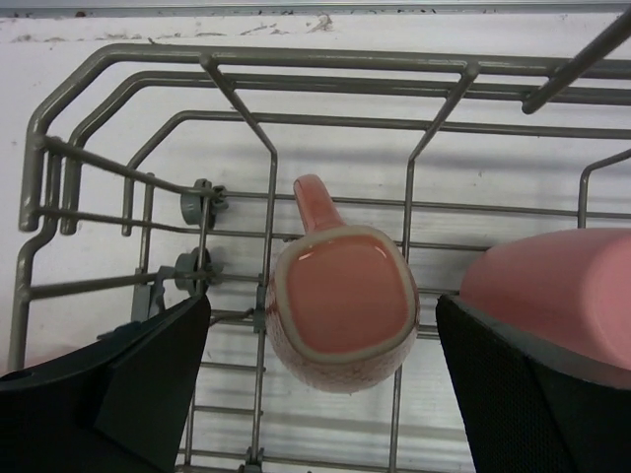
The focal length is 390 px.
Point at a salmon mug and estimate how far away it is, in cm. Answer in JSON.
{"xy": [342, 301], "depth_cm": 13.9}
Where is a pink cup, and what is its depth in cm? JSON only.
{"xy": [552, 286], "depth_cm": 15.1}
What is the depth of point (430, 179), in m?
0.275
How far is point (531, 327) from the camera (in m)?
0.161
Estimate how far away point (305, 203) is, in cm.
18.2
